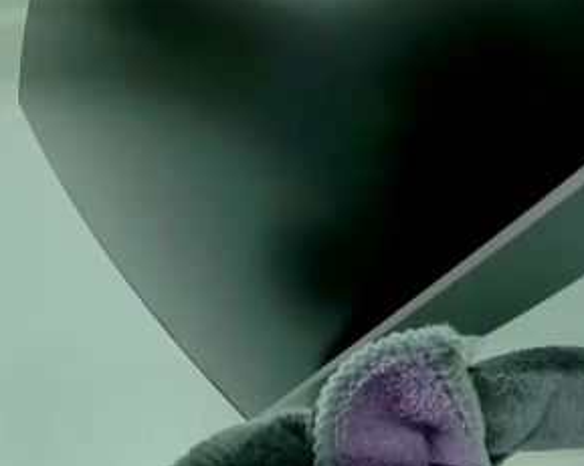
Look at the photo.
> What depth does the camera see point [67, 341] at?
70.2 cm.
> Is point [106, 337] out past 100 cm from the camera?
No.
> Please tell me the depth of point [136, 329] as seen from the camera.
80.8 cm.
> Tell me whether point [91, 402] is closer to the camera than point [148, 343].
Yes.
> How far is it from point [91, 402] over to point [148, 343]?
21.5 cm.
> Can you tell how far point [75, 384] is from the camera?
64.3 cm.
> Find the distance between point [75, 384] and point [67, 341].
11.6 cm.
